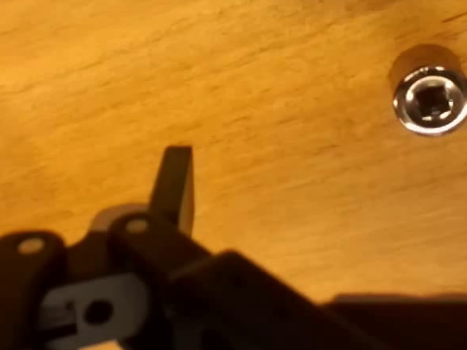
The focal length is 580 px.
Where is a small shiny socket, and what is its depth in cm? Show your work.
Pixel: (433, 91)
Edge pixels: (394, 108), (462, 74)
Span in pixels = √((462 − 394)² + (108 − 74)²) = 76 px
Real span ≈ 2.5 cm
Distance = focal length × real span / span in pixels = 580 × 2.5 / 76 = 19.1 cm
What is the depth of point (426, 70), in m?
0.201
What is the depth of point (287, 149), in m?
0.251
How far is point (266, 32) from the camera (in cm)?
23.5
